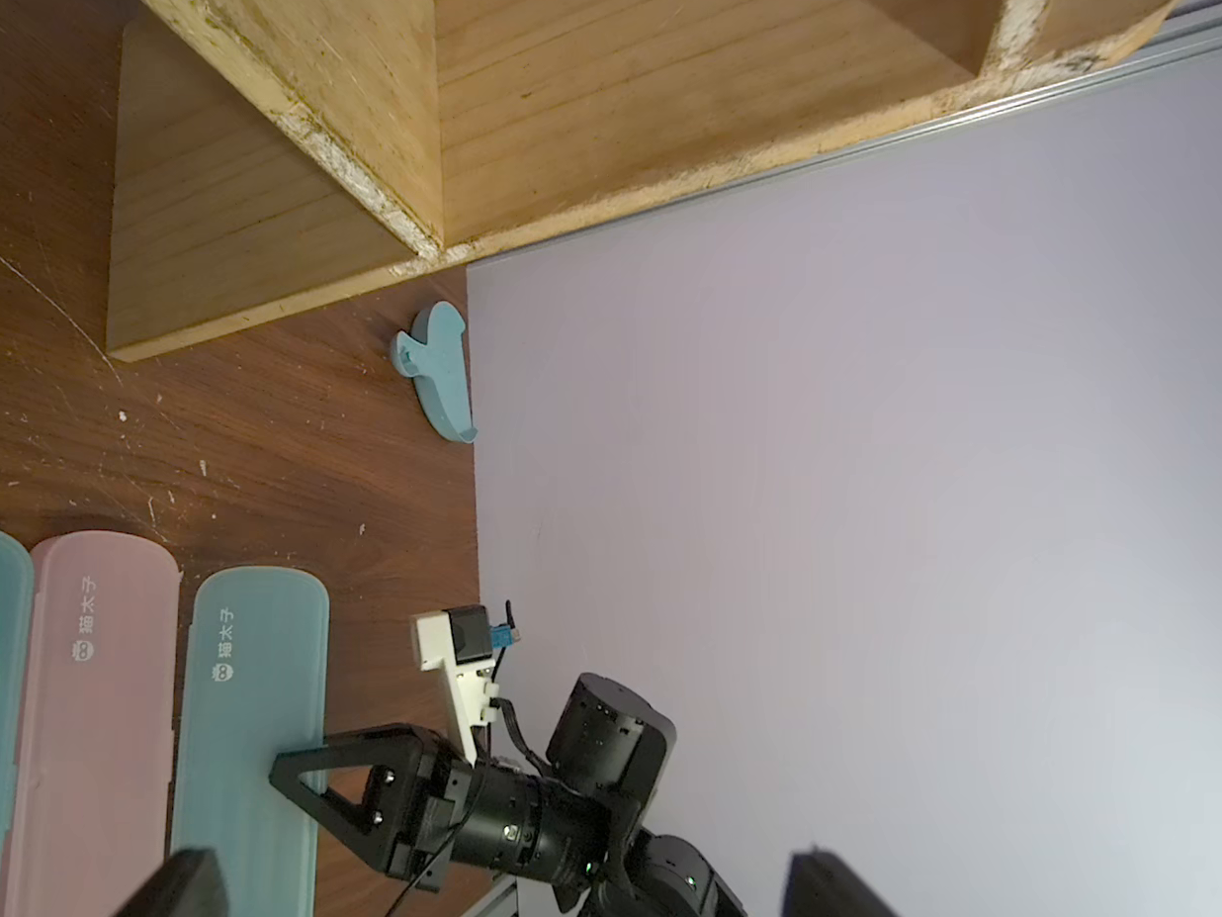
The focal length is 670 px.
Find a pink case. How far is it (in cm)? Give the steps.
Location: (101, 669)
Edges: (18, 775), (167, 790)
Size in pixels = sqrt((167 - 18)^2 + (790 - 775)^2) = 150 px
True size ≈ 7.3 cm
Distance from the camera = focal length * true size / size in pixels = 670 * 7.3 / 150 = 32.6 cm
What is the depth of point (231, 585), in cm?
40.8
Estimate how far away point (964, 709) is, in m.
0.611
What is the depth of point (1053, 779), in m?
0.581
